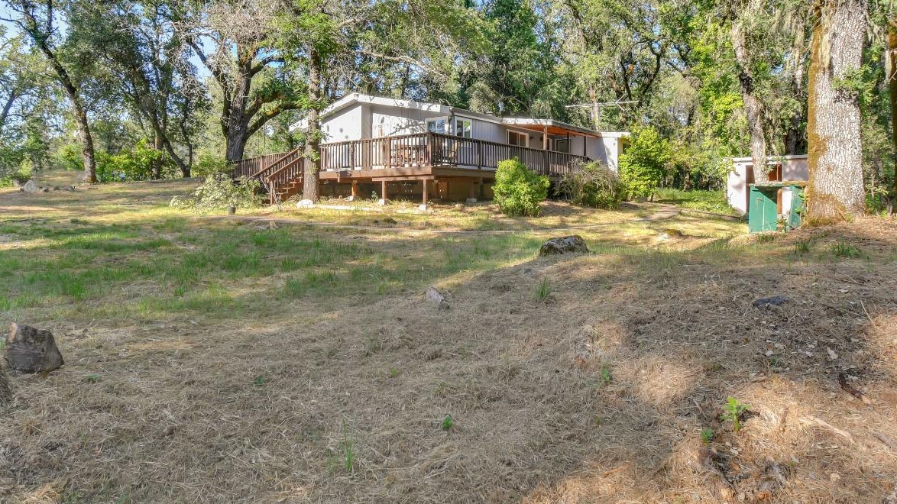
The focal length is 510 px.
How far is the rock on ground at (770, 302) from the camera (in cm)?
373.2
